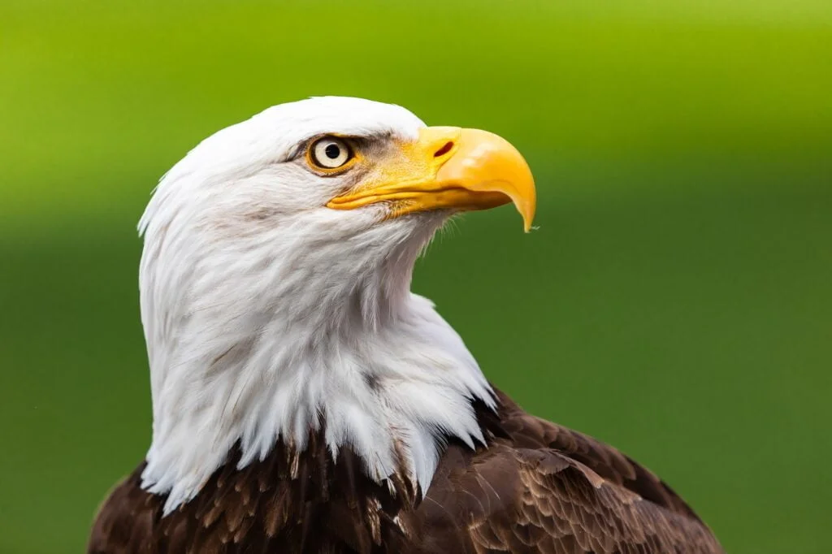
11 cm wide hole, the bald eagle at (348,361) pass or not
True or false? false
